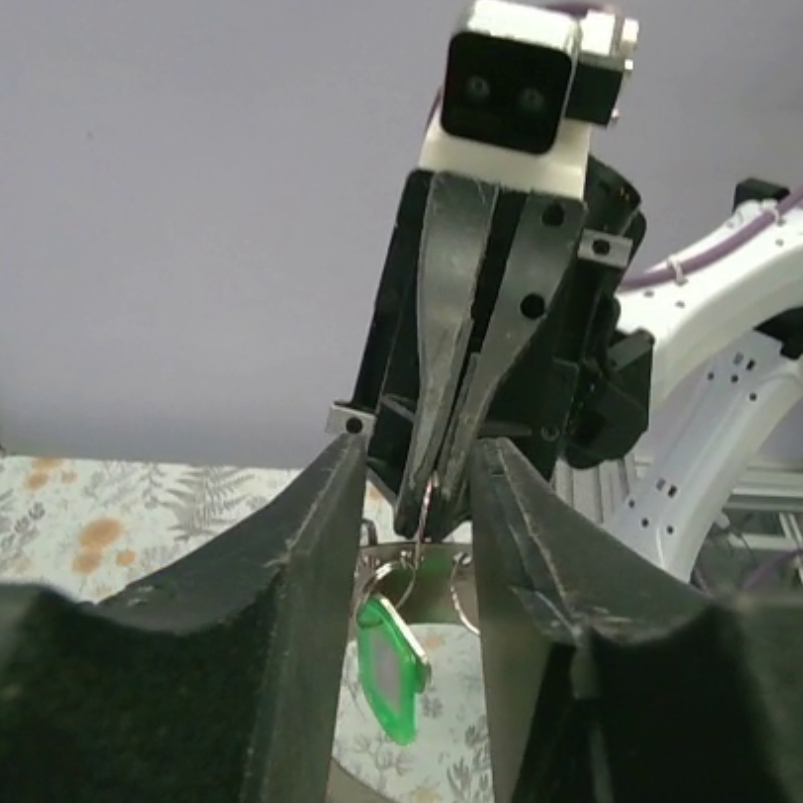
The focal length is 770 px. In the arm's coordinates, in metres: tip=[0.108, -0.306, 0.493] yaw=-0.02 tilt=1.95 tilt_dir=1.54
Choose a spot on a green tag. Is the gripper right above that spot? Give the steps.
Green tag: pixel (394, 671)
Going straight down, the gripper lands at: (421, 632)
Offset right in the image ≈ -0.007 m
Offset up in the image ≈ -0.001 m
Image right, in the arm's axes = (cos(yaw), sin(yaw)) = (cos(-0.02), sin(-0.02)) = (1.000, -0.020)
Image up, in the arm's axes = (-sin(yaw), cos(yaw)) = (0.020, 1.000)
Move = offset right × image right + offset up × image up = -0.007 × (1.000, -0.020) + (-0.001) × (0.020, 1.000) = (-0.007, -0.001) m
Goal = tip + move = (0.108, -0.306) + (-0.007, -0.001) = (0.101, -0.307) m
Length of the move = √((-0.007)² + (-0.001)²) = 0.007 m
Lined up (within 0.02 m)? 0.007 < 0.02, so yes
